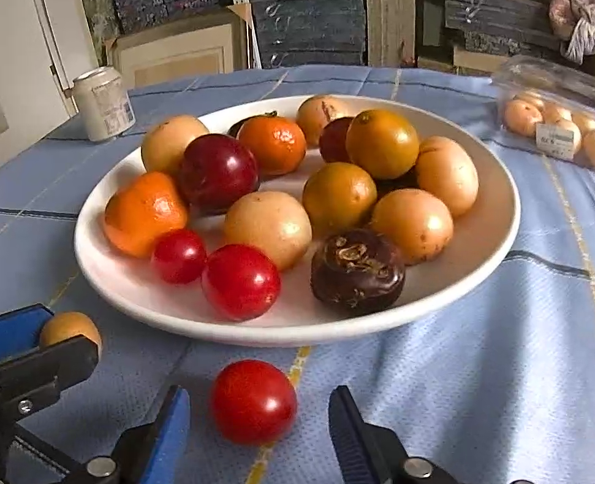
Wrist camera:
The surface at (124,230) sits 0.176 m from the camera.
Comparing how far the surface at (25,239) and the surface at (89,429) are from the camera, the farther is the surface at (25,239).
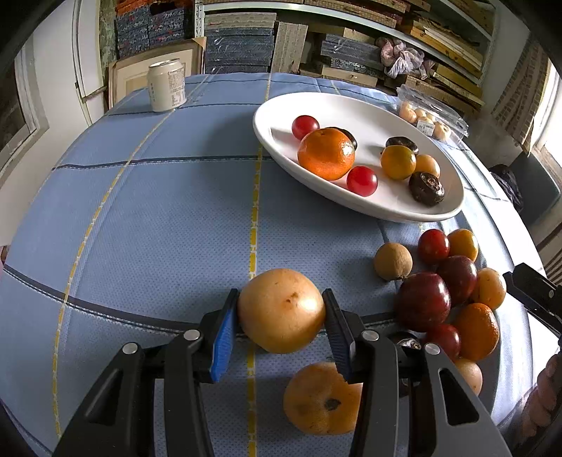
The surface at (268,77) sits 0.404 m from the camera.
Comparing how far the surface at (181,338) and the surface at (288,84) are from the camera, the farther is the surface at (288,84).
